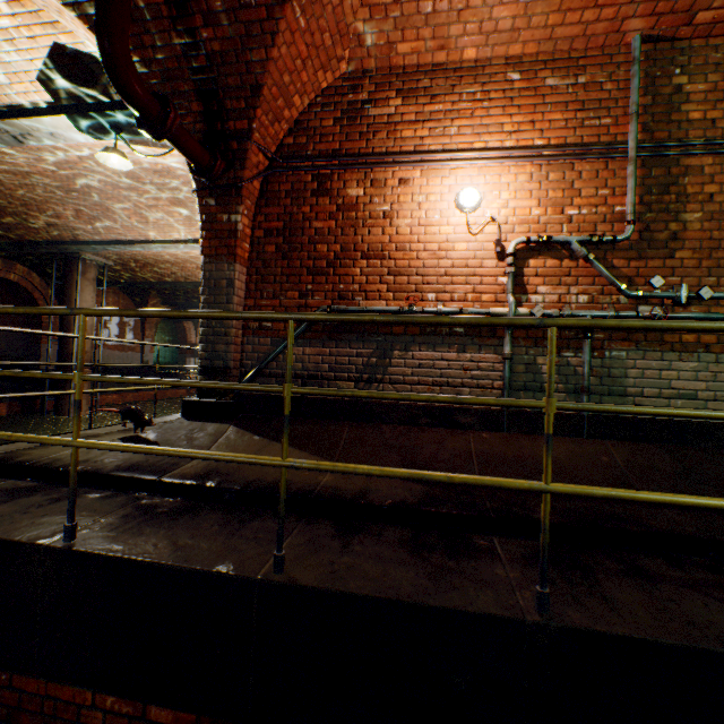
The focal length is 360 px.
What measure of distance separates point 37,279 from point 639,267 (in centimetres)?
2075

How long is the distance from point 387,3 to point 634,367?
14.1 ft

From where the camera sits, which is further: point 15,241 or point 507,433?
point 15,241

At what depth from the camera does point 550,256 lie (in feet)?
12.3

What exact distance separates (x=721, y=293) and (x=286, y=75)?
15.7ft

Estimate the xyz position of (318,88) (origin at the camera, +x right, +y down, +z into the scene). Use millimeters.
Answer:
(-501, -3143, 4164)

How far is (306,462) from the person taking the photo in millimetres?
1820

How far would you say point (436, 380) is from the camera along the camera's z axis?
12.9 ft

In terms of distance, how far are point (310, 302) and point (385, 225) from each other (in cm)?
120

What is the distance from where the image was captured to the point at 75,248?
1102cm

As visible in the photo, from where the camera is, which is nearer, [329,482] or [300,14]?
[329,482]

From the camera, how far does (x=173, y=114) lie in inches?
127

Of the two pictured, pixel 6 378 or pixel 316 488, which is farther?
pixel 6 378

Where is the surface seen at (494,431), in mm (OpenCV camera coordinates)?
(1363, 714, 3713)

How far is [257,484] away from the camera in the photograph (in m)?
2.79

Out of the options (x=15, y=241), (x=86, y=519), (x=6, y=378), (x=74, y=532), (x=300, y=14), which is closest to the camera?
(x=74, y=532)

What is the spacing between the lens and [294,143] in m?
4.26

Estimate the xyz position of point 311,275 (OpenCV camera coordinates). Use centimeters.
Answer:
(-58, -100, 418)

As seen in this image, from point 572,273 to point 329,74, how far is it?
347 centimetres

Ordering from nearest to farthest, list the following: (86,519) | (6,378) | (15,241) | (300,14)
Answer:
(86,519) → (300,14) → (15,241) → (6,378)

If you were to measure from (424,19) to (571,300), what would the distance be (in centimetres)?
318

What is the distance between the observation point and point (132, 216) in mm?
9281

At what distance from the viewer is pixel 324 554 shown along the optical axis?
2020mm
